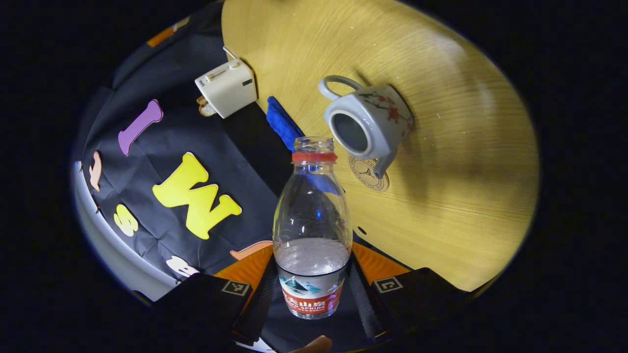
distance from camera to the point at [270, 250]: 119 millimetres
range to the point at [210, 89]: 278 millimetres
distance camera to the point at [334, 245]: 92 millimetres
the point at [238, 73] distance from the point at [210, 89]: 90 millimetres
depth at the point at [250, 96]: 416 millimetres
nearer of the point at [306, 283] and the point at [204, 188]: the point at [306, 283]
depth at the point at [238, 73]: 290 millimetres
